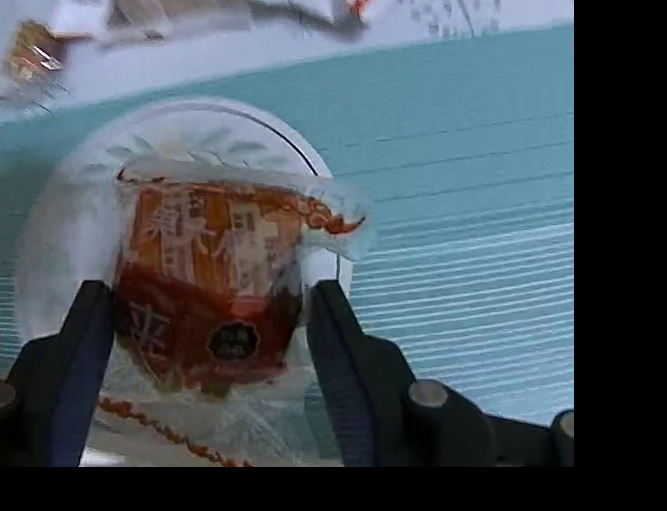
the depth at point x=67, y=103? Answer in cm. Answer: approximately 32.9 cm
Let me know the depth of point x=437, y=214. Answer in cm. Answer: approximately 25.5 cm
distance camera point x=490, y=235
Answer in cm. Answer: approximately 24.5 cm
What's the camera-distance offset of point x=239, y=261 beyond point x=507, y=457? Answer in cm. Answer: approximately 3.6 cm
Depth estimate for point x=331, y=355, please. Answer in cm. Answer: approximately 10.4 cm
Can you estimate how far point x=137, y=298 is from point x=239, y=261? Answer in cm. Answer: approximately 2.4 cm
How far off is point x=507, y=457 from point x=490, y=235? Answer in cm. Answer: approximately 18.6 cm
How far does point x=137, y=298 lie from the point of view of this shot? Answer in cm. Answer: approximately 11.2 cm
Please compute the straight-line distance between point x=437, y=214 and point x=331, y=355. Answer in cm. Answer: approximately 16.7 cm
